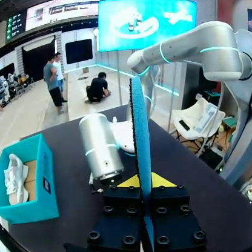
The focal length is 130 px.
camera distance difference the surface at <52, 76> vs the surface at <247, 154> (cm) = 190.1
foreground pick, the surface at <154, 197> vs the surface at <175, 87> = surface at <154, 197>
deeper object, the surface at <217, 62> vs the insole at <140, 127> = surface at <217, 62>
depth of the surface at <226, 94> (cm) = 186.1
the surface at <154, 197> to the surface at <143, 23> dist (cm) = 143.0
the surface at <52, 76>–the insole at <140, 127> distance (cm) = 302.1
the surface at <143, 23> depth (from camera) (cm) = 99.6
